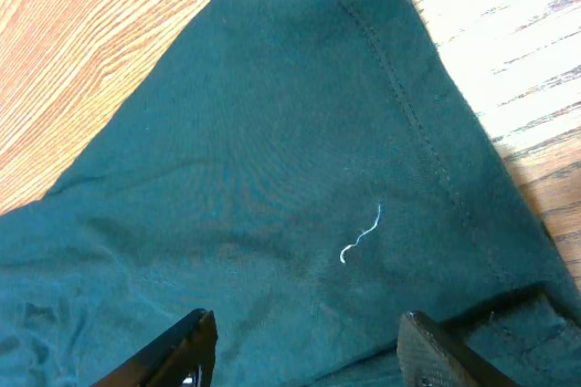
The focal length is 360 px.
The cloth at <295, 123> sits 10 cm from the gripper's fingertips.
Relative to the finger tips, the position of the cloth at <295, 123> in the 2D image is higher.
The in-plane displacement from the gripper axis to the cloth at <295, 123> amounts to 1 cm left and 3 cm up.
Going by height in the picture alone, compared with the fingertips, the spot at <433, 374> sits lower.
